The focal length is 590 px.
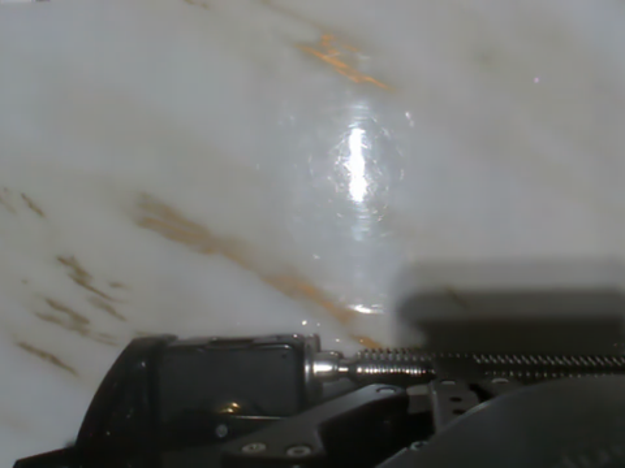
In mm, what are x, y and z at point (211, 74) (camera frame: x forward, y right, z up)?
(248, -42, 66)

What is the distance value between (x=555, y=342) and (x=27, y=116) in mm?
237

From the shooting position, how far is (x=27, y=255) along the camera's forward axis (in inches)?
10.07

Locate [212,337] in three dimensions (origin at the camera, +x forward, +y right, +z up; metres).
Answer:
(0.246, -0.041, -0.043)

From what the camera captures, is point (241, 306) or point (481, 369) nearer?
point (481, 369)

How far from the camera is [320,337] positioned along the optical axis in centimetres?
24.3

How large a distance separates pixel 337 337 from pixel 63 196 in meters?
0.13

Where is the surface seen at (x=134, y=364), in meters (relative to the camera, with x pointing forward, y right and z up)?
(0.227, -0.067, -0.049)

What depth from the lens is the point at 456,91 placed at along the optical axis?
23.6 cm

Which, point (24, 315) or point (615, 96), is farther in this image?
point (24, 315)

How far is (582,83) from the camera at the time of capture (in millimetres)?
231

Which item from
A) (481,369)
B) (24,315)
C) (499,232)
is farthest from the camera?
(24,315)

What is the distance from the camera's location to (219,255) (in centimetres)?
24.7

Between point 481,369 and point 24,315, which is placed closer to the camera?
point 481,369

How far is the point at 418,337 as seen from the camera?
0.24 meters

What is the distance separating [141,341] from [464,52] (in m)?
0.17

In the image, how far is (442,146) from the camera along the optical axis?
9.33 inches

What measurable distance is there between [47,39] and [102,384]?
5.67 inches

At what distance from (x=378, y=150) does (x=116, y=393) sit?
138mm

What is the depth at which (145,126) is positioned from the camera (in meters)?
0.25

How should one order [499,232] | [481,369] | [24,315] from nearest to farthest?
[481,369] < [499,232] < [24,315]

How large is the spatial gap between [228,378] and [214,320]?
3.4 centimetres

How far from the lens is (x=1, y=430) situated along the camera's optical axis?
25.6 centimetres
